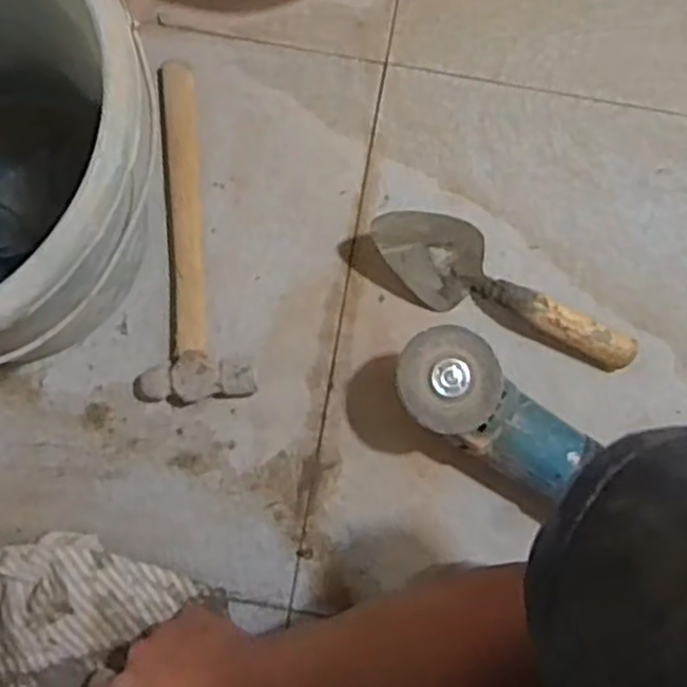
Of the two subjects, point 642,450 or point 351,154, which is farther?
point 351,154

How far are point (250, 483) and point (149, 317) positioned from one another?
0.173m

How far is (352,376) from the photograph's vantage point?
69.0cm

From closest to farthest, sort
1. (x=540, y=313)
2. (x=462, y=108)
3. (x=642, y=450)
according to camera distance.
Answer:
1. (x=642, y=450)
2. (x=540, y=313)
3. (x=462, y=108)

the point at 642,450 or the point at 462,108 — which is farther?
the point at 462,108

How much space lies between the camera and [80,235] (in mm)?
411

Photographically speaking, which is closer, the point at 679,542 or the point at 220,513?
the point at 679,542

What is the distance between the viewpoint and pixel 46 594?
2.043 feet

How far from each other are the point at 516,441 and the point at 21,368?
428 millimetres

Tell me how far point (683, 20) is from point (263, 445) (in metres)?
0.593

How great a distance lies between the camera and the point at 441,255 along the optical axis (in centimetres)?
67.9

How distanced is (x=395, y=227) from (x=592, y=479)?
1.045ft

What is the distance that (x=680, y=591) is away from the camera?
29.1 centimetres

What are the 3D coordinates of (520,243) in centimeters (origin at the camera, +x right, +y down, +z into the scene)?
(16.4, -9.4, 71.1)

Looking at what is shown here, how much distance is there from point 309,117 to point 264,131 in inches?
1.81

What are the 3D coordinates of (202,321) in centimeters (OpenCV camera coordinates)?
(-12.4, -2.0, 67.2)

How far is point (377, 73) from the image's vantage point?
2.399ft

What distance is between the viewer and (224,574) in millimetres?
661

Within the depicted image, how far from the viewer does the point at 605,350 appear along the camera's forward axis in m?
0.672

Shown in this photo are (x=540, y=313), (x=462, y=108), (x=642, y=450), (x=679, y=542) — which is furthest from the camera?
(x=462, y=108)

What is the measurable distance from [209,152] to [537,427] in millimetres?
380

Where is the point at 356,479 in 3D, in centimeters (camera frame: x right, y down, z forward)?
(1.0, 11.5, 67.7)

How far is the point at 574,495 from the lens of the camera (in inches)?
15.56
